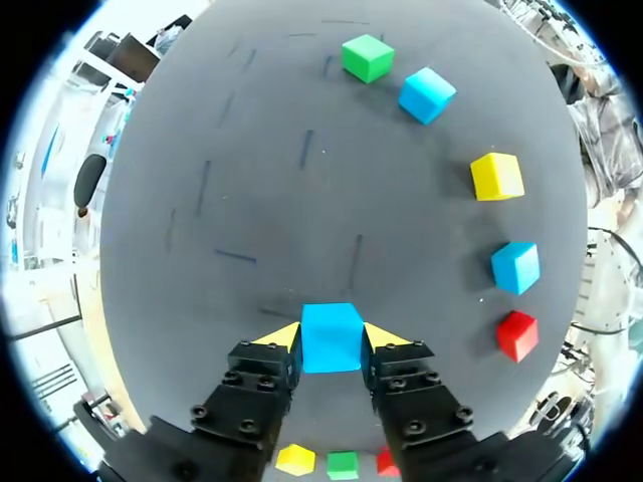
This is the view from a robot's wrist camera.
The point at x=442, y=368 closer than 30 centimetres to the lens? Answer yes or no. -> yes
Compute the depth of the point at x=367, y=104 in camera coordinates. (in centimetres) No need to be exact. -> 14 centimetres
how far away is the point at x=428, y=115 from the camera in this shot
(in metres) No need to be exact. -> 0.12 metres
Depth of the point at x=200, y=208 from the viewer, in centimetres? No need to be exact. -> 15 centimetres
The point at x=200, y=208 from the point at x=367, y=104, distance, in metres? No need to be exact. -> 0.16 metres
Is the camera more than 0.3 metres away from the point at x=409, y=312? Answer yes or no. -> no
